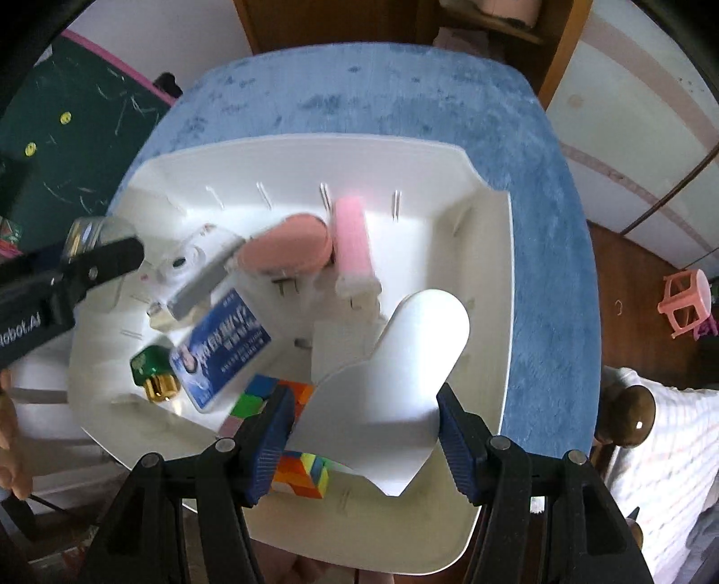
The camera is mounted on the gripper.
Please tell me the depth of the colour cube located at x=299, y=467 as seen from the camera.
0.121 m
Along the viewing direction, how far away is the pink roller located at x=353, y=241?
0.181 m
Is pixel x=233, y=442 or is the blue card box located at x=220, y=351 the farther one from the camera?
the blue card box located at x=220, y=351
What's the distance to pixel x=155, y=142 from the camera position?
0.292 m
Camera-to-pixel x=571, y=209 range?
0.218 m
Ranking pixel x=391, y=151 and pixel x=225, y=415 by distance from the camera, which comes out farther?
pixel x=225, y=415
